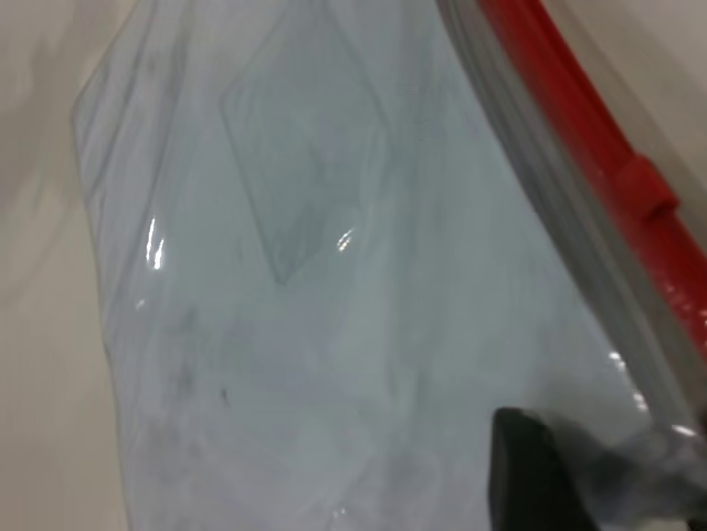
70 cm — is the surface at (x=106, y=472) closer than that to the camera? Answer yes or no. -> yes
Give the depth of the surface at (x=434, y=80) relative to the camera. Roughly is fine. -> 19 cm.
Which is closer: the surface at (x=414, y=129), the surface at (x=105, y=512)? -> The surface at (x=414, y=129) is in front.
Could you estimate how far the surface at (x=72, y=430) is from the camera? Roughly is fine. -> Around 32 cm.
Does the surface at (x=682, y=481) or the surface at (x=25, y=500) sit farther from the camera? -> It would be the surface at (x=25, y=500).
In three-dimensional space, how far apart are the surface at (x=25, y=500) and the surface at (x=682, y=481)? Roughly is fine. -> Just about 32 cm.
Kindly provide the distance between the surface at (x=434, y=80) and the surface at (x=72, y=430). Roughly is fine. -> About 24 cm apart.
